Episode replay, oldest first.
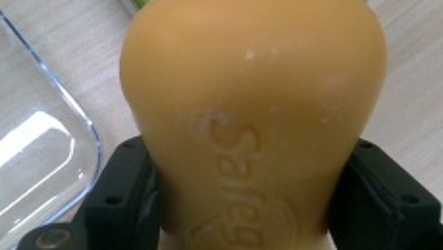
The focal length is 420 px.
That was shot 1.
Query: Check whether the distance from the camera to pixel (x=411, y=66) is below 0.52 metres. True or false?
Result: True.
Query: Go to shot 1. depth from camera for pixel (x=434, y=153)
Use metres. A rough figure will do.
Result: Approx. 0.22 metres.
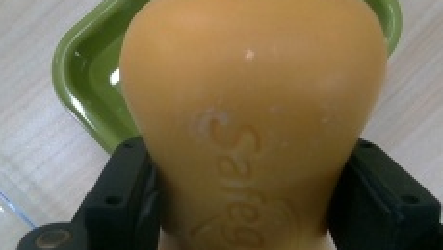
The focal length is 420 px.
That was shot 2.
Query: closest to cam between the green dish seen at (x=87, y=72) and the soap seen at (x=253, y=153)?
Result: The soap.
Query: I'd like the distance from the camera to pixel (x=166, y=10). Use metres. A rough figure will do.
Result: Approx. 0.07 metres.
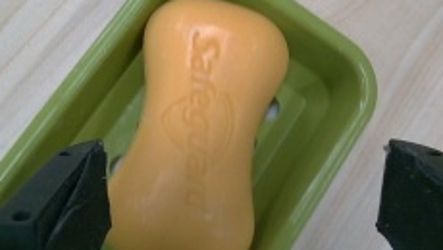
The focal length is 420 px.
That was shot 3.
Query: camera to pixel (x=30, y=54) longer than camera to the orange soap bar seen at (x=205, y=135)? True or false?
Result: True.
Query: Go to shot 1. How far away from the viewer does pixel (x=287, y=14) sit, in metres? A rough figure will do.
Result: Approx. 0.07 metres.
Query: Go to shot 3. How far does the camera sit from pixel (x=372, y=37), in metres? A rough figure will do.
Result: Approx. 0.19 metres.
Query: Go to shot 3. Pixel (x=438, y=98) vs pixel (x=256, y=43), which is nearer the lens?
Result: Pixel (x=256, y=43).
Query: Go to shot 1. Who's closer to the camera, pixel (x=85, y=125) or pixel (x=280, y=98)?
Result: Pixel (x=280, y=98).
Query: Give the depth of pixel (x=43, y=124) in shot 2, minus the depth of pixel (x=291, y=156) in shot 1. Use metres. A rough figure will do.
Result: 0.11 metres.
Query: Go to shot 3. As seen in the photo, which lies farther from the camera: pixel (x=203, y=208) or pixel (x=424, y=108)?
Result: Pixel (x=424, y=108).
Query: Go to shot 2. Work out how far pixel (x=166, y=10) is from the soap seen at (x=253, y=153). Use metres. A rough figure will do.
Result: Approx. 0.03 metres.
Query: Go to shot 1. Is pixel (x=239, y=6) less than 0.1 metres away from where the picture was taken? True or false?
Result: True.
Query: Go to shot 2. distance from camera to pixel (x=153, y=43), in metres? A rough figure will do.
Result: Approx. 0.07 metres.
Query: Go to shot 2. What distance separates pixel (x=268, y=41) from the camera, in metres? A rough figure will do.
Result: Approx. 0.07 metres.
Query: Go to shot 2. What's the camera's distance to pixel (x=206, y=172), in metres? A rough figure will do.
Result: Approx. 0.08 metres.
